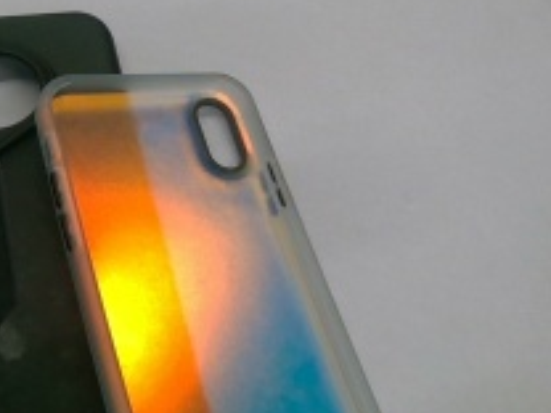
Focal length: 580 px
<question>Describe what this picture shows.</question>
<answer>A translucent phone case with a shiny orange, yellow and blue back lies partly over a dark case-like object on a plain pale grey surface.</answer>
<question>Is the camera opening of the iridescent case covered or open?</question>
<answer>Open</answer>
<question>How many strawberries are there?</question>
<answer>There are no strawberries in view.</answer>
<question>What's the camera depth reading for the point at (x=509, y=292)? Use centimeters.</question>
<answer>21.1 cm</answer>
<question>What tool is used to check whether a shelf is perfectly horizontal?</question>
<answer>A spirit level</answer>
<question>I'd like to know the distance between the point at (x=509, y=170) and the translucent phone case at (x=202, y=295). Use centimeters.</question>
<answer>13.8 cm</answer>
